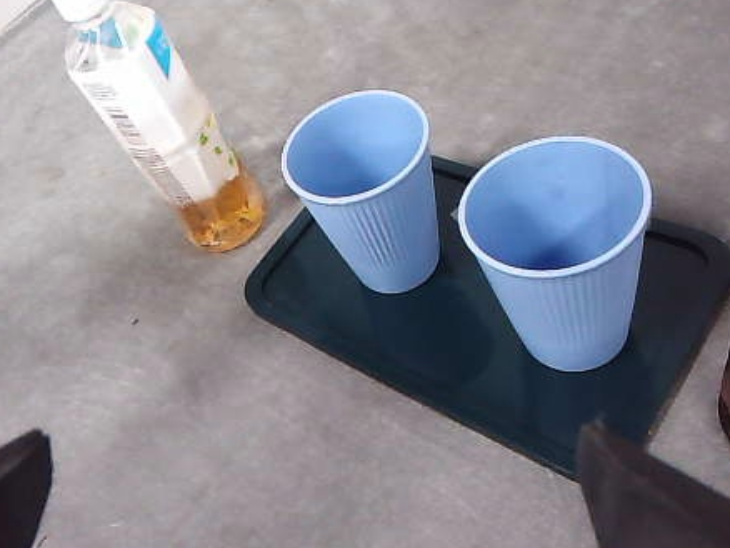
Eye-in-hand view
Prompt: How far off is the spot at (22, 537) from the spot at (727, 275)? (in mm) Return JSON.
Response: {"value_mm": 396}

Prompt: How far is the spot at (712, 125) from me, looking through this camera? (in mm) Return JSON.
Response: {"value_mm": 486}

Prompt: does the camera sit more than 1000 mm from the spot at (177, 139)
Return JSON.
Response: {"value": false}

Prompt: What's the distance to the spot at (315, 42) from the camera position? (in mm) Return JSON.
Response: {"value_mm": 658}

